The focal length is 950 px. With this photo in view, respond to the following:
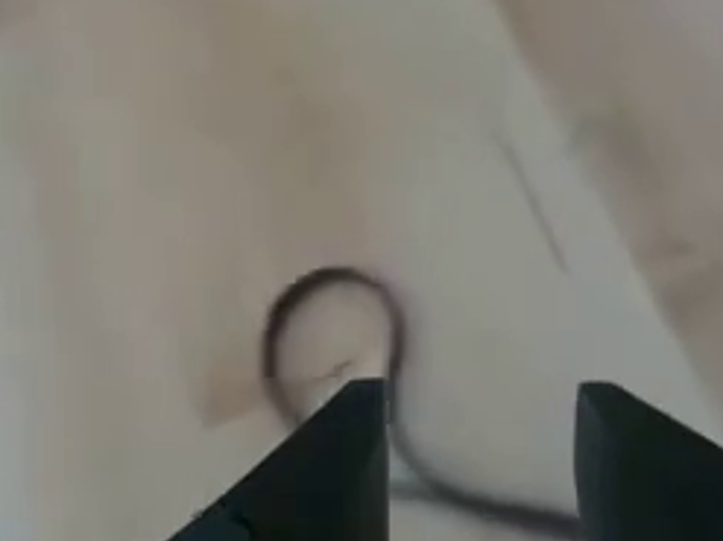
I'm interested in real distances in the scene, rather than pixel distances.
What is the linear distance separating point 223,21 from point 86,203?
0.053 meters

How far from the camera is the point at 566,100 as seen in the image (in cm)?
18.9

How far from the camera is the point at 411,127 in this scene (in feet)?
0.651

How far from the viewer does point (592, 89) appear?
18.8 cm

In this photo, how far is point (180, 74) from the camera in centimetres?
22.2

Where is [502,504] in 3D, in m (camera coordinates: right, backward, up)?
(0.025, -0.168, -0.042)

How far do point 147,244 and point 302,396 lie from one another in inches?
2.06

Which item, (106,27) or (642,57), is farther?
(106,27)

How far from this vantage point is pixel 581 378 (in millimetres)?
171

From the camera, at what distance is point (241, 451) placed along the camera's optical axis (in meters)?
0.187

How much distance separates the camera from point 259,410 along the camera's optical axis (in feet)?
0.621

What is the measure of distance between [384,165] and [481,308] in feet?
0.125

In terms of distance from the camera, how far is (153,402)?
0.647 feet

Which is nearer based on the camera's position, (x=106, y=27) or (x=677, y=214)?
(x=677, y=214)

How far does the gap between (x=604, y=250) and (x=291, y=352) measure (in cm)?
6.5

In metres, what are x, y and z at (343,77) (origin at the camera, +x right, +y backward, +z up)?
(-0.004, -0.207, 0.042)

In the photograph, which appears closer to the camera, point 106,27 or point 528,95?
point 528,95

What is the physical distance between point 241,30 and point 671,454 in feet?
0.537

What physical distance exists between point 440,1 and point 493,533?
11.2 centimetres

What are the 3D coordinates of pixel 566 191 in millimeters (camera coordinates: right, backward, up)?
(40, -183, 15)

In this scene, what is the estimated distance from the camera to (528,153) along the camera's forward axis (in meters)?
0.188
